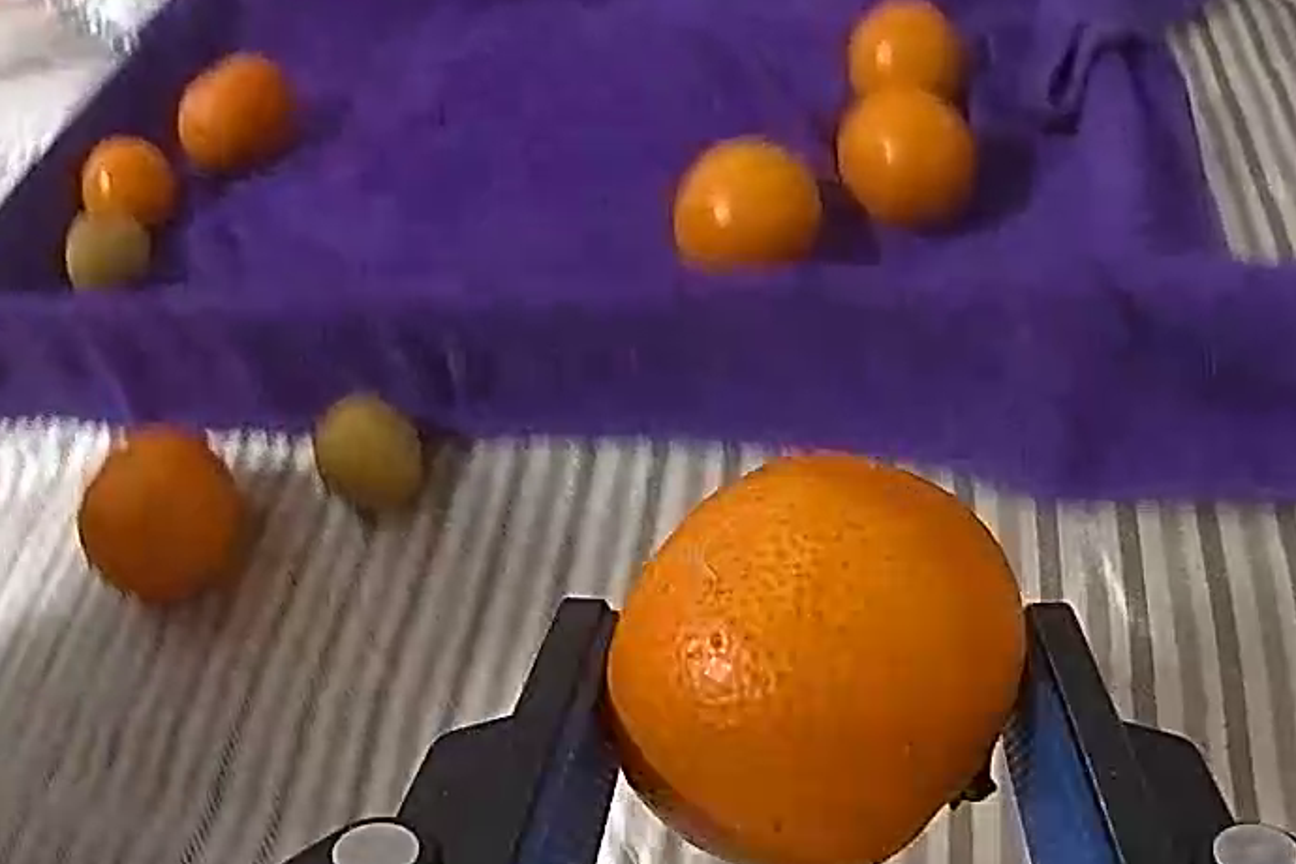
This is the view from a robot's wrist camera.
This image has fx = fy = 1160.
[request] A curtain drawn sideways across the camera's view hides the green fruit seen at x=370, y=453 sooner than the large orange seen at x=817, y=648. Was it drawn from the left or right?
[reply] left
[request] Which way should the green fruit seen at x=370, y=453 slide to get closer to the centre of the photo, left or right?
[reply] right
[request] Using a heat-style depth colormap where near is light and far is dark, would the large orange seen at x=817, y=648 or the green fruit seen at x=370, y=453 be the lighter patch? Answer the large orange seen at x=817, y=648 or the green fruit seen at x=370, y=453.
[reply] the large orange
